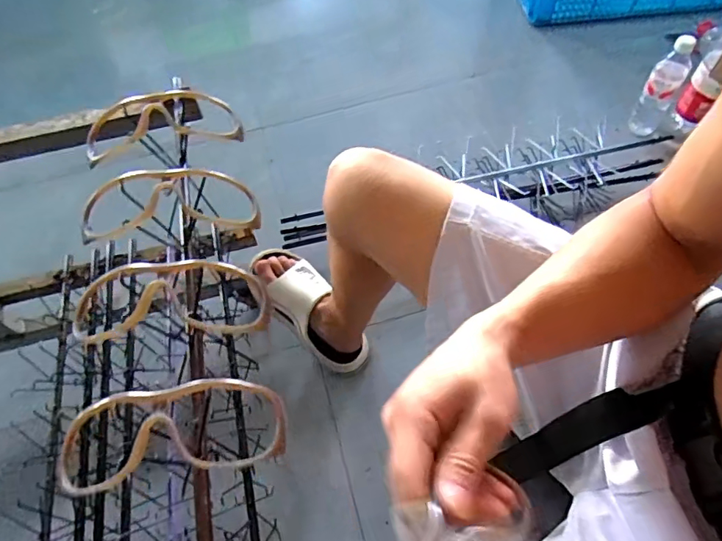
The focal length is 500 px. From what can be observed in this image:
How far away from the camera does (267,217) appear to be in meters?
1.137

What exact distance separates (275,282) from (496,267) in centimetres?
41.9

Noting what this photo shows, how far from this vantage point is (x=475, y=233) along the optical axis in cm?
44.3

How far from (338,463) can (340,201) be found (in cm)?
45.0

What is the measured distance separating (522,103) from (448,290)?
982 millimetres

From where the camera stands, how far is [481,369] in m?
0.284

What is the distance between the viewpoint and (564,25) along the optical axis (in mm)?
1294

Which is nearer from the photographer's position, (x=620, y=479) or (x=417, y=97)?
(x=620, y=479)

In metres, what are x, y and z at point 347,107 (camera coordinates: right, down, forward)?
(-0.030, -0.358, 1.109)

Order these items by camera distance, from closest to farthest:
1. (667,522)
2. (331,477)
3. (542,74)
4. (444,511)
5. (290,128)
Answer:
(444,511), (667,522), (331,477), (290,128), (542,74)

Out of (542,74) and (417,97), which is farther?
(542,74)

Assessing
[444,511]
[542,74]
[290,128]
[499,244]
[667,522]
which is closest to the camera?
[444,511]

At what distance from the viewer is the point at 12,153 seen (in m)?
0.547

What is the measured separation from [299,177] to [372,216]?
2.276 ft

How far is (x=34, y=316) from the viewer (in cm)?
76.0

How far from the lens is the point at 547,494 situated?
18.63 inches

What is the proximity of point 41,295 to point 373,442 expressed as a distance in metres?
0.535

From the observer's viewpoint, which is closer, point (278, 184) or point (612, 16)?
point (278, 184)

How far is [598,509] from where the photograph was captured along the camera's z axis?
397 mm

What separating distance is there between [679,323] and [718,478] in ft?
0.371

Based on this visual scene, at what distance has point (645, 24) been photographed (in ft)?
4.265

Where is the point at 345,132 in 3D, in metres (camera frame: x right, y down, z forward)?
(-0.034, -0.308, 1.127)

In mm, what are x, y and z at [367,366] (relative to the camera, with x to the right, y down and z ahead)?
(11, 155, 816)
